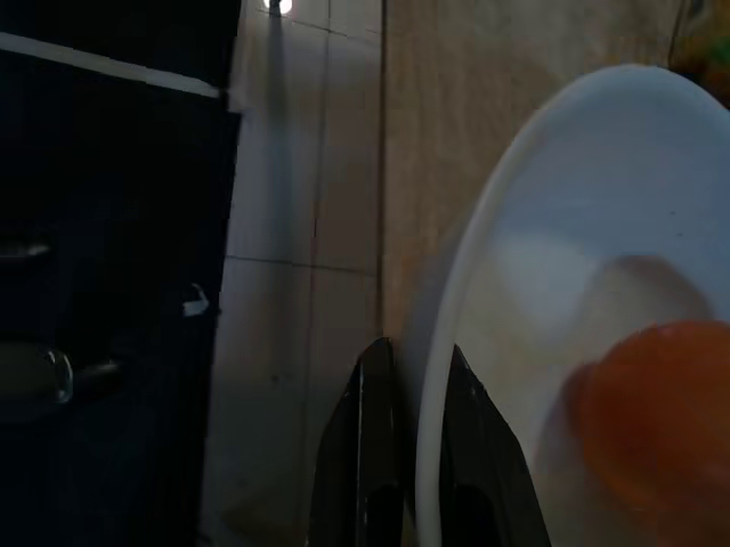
Prompt: Do you think the spot at (306, 34) or the spot at (638, 275) is closer to the camera?
(A) the spot at (306, 34)
(B) the spot at (638, 275)
Response: B

Prompt: I want to know how far the spot at (601, 318) is from the spot at (337, 476).
(A) 10.5 centimetres
(B) 45.0 centimetres
(C) 21.8 centimetres
Response: A

Prompt: Between the spot at (283, 176) and the spot at (201, 463), which is at greater depth?
(A) the spot at (283, 176)
(B) the spot at (201, 463)
Response: A

